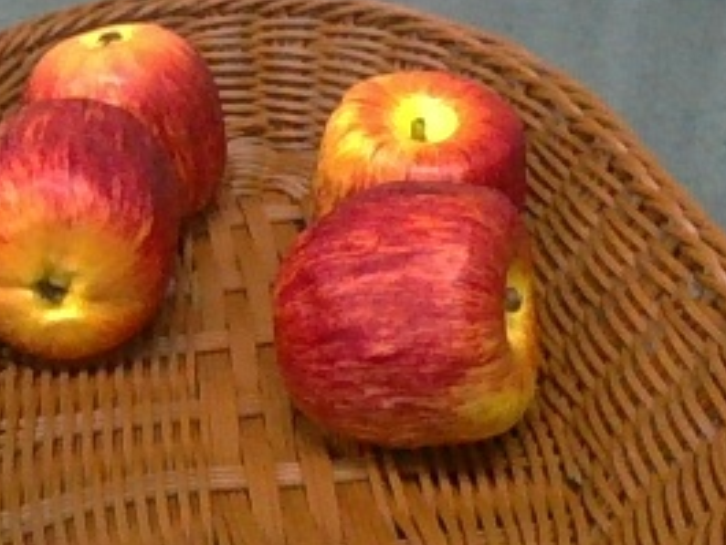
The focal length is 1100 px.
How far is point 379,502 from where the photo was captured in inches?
11.28

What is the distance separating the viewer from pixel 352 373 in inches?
10.47

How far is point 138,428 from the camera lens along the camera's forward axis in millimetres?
302

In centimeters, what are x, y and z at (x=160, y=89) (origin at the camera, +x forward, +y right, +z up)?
(34.1, -6.5, 5.9)

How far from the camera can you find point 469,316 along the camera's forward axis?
0.854 feet

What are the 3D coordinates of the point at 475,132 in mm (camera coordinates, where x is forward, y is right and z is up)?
(330, 33, 42)

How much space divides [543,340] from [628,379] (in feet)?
0.139

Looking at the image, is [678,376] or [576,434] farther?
[576,434]

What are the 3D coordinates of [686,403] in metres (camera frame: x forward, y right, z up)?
(0.277, 0.076, -0.031)

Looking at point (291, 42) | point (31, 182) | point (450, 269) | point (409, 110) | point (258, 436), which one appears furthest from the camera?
point (291, 42)

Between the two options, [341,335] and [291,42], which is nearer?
[341,335]

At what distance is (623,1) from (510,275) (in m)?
0.424

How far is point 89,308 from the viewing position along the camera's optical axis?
0.979 ft

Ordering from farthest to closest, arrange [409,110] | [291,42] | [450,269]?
1. [291,42]
2. [409,110]
3. [450,269]

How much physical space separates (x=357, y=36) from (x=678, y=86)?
203mm

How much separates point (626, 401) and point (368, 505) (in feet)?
0.237

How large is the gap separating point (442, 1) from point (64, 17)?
11.73 inches

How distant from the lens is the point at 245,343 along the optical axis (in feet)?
1.111

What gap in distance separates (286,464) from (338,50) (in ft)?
0.632

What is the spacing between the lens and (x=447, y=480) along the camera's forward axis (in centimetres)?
29.6

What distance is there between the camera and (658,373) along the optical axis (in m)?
0.293

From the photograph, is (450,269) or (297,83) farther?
(297,83)

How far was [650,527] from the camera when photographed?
0.268 m
